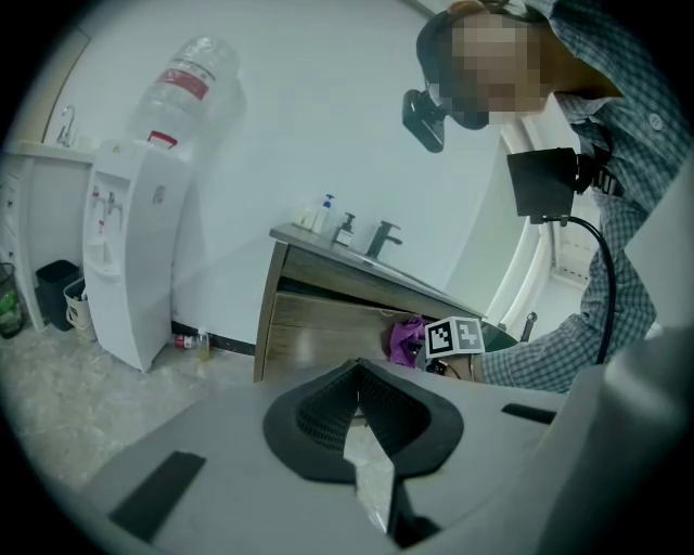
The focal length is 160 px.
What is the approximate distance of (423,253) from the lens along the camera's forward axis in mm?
944

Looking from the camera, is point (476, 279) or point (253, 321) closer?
point (253, 321)

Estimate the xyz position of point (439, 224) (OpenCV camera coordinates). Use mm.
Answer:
(545, -320, 915)

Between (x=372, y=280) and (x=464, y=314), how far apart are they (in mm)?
406

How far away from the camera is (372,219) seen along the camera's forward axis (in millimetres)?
769

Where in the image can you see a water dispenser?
[125,261]

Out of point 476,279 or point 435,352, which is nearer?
point 435,352

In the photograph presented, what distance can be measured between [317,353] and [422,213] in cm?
87.5

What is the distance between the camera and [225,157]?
1.578ft

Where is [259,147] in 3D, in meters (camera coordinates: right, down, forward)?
(-0.374, -0.528, 0.516)

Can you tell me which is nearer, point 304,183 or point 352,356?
point 352,356

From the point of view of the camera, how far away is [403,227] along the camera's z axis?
838 millimetres

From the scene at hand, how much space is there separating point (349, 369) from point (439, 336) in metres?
0.233

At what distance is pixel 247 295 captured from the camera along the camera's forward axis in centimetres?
69.3

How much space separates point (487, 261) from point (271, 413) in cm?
184.1

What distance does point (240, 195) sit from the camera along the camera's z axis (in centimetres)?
55.7

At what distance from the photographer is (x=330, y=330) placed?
0.323m

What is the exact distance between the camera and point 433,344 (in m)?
0.268
